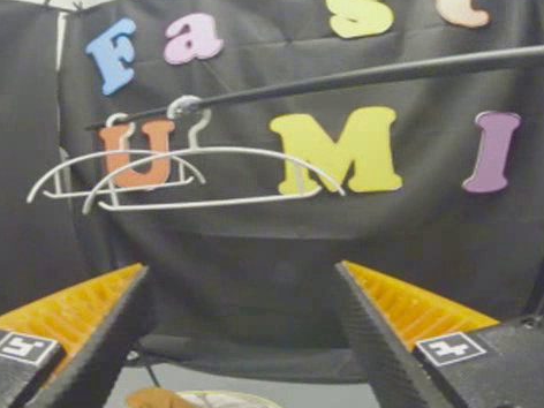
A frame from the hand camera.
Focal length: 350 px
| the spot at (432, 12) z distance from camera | 27.3 inches |
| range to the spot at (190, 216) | 44.9 inches |
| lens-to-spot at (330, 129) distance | 35.3 inches |
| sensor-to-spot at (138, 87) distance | 39.4 inches |
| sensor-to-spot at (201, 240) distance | 45.0 inches |
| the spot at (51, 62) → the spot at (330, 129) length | 37.9 inches |
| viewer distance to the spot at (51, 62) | 36.2 inches |
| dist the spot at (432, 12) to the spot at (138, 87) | 36.4 inches |
